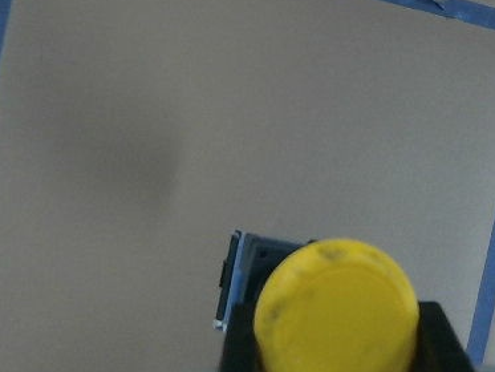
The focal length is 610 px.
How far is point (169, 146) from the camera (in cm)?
26.3
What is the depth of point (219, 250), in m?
0.270
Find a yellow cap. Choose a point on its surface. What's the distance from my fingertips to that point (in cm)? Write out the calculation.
Where the fingertips would meet: at (335, 345), depth ≈ 16.0 cm
Yellow cap: at (337, 310), depth ≈ 14.0 cm
Forward = object depth - fingertip depth = 14.0 - 16.0 = -2.0 cm
Right of the fingertips ≈ -0.1 cm
Down from the fingertips ≈ -1.5 cm
Total distance = √(forward² + right² + down²) = √((-2.0)² + (-0.1)² + (-1.5)²) = 2.5 cm
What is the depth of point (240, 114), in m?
0.269
